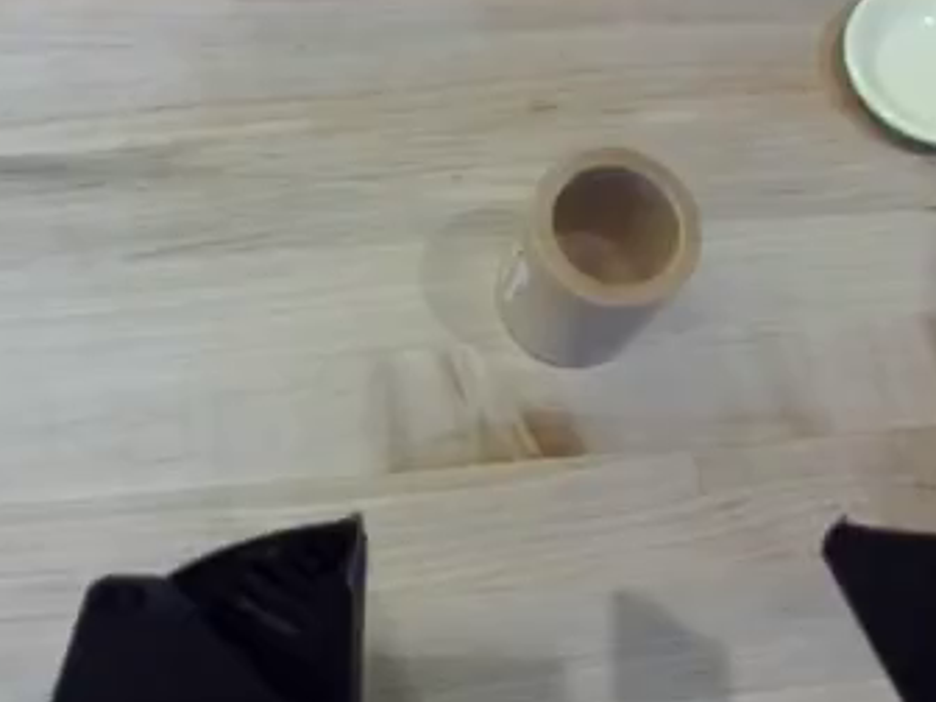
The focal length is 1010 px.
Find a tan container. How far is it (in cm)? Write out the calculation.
Pixel: (642, 243)
Endpoints: (549, 360), (649, 160)
Apparent size = sqrt((649 - 549)**2 + (360 - 160)**2) = 224 px
True size ~ 7.6 cm
Distance = focal length * true size / apparent size = 1010 * 7.6 / 224 = 34.3 cm
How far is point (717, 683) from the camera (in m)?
0.359
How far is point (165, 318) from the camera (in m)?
0.376
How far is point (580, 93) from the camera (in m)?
0.414
